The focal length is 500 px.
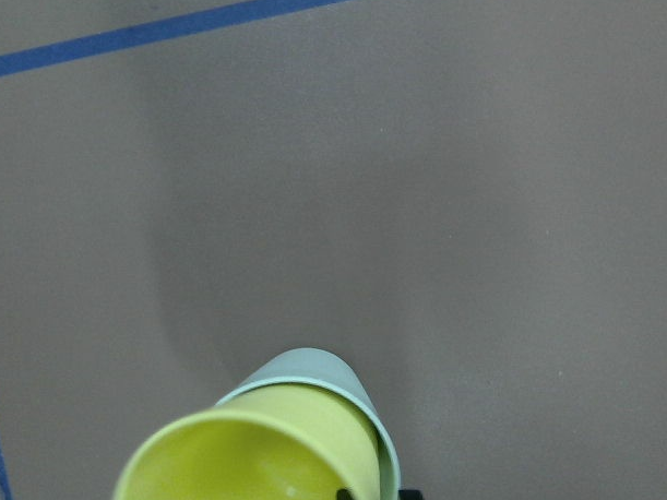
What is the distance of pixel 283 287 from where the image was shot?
26.3 cm

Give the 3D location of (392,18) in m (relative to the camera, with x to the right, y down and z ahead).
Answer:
(0.030, -0.119, 0.256)

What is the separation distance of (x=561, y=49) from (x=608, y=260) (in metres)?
0.111

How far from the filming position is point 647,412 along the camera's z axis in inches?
10.44

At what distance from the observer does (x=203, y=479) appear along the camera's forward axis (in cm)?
17.0

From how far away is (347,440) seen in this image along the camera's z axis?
0.523 ft

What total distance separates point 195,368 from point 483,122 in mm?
197

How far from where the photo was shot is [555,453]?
26.7 cm

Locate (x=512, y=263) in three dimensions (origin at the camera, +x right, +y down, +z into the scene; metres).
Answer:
(0.093, 0.007, 0.262)

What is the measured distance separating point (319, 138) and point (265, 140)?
0.091ft

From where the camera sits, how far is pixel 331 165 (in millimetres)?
260

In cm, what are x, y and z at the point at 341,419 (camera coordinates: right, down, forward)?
(0.3, 5.7, 16.8)

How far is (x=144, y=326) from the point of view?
0.869 feet

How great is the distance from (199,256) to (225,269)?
15 millimetres

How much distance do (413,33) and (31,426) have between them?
0.942 ft

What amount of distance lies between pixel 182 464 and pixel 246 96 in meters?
0.176

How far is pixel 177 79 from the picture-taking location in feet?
0.847

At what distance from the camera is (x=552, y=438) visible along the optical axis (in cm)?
26.6
